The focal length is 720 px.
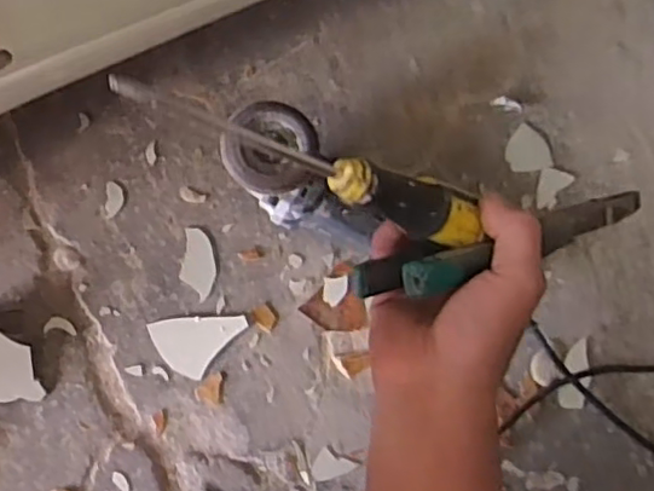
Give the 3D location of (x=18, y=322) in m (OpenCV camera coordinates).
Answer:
(-0.307, 0.076, 0.680)

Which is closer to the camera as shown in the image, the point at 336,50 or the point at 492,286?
the point at 492,286

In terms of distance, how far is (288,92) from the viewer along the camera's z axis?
2.607ft

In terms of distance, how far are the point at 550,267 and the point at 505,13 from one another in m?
0.292

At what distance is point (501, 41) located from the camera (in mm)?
858

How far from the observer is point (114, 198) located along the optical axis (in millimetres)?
734

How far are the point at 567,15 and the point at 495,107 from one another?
0.472 ft

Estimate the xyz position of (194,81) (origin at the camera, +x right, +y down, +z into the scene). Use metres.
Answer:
(-0.147, -0.179, 0.782)

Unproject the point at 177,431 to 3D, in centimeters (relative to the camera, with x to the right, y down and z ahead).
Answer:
(-14.7, 18.2, 69.0)

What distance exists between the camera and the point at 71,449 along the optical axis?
2.184 ft

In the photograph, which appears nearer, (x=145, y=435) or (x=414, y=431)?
(x=414, y=431)

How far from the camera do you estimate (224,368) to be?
0.707 metres

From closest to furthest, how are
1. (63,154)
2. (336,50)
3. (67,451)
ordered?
1. (67,451)
2. (63,154)
3. (336,50)

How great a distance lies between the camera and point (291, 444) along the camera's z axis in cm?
70.5

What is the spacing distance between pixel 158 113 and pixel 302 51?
0.572 ft

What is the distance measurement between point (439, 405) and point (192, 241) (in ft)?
1.383

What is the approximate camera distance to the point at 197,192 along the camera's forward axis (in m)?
0.749

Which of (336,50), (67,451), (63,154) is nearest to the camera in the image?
(67,451)

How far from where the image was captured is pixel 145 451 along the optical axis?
0.678 meters

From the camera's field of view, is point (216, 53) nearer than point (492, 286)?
No

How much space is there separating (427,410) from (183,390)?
38.4 cm

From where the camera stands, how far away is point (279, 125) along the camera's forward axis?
26.57 inches

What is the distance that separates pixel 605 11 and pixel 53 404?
0.733 metres
